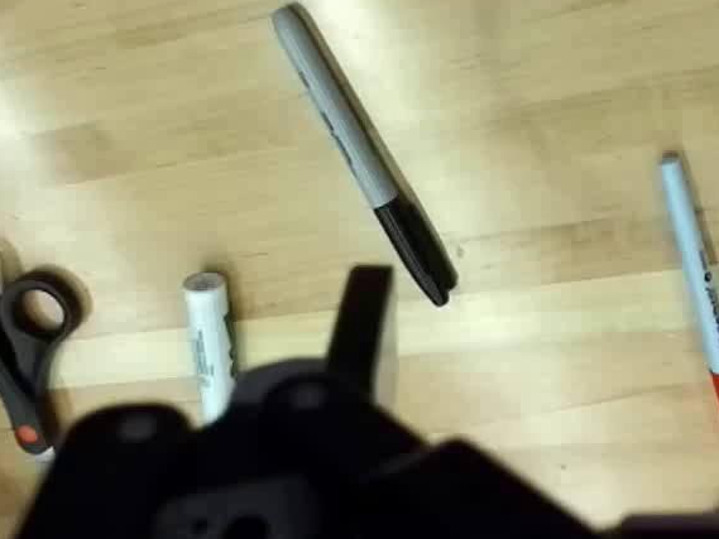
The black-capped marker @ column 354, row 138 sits 14.6 in from the camera.
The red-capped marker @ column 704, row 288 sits 13.6 in from the camera.
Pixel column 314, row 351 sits 17.2 in from the camera.
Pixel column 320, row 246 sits 16.1 in from the camera.
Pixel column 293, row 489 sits 4.4 in from the camera.
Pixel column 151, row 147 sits 16.5 in from the camera.
